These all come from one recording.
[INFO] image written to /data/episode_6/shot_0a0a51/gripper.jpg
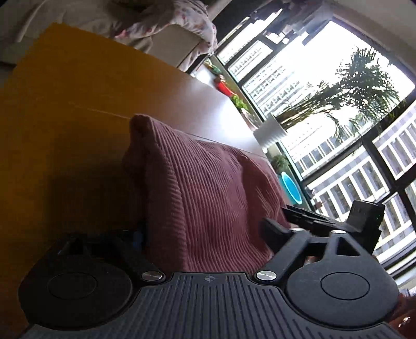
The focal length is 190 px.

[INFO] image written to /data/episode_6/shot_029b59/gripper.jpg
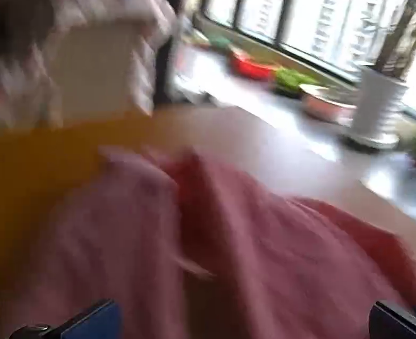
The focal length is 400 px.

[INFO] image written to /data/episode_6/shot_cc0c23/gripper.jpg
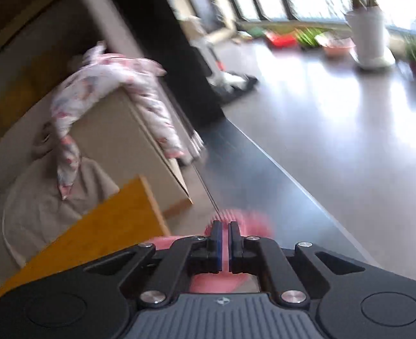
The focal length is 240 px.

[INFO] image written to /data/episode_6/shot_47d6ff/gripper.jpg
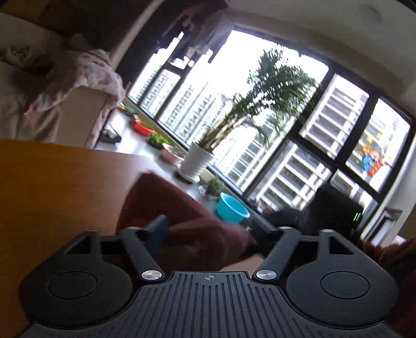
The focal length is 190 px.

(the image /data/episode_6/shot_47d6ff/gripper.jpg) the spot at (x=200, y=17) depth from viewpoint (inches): 68
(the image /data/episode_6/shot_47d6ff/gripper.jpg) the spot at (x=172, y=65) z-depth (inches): 121
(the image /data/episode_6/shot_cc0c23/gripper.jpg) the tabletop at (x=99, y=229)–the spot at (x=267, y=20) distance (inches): 116
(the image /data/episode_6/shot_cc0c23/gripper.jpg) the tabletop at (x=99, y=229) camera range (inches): 12
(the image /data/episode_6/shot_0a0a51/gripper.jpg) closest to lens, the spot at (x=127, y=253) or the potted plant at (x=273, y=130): spot at (x=127, y=253)
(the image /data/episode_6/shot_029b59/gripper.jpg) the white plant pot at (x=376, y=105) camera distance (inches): 71
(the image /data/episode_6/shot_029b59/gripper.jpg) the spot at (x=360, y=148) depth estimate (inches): 76
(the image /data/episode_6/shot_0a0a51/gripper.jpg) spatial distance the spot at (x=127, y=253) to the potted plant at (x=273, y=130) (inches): 85
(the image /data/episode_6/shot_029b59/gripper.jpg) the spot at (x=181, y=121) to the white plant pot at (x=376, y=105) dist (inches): 62
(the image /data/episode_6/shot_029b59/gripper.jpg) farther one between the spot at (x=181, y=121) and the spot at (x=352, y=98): spot at (x=352, y=98)
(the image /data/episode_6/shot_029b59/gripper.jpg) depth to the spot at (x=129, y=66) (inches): 38
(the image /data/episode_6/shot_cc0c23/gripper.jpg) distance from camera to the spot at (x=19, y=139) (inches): 46
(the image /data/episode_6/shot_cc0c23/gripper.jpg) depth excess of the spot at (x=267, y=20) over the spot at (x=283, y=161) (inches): 56
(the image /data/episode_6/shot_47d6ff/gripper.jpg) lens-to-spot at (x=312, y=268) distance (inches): 2
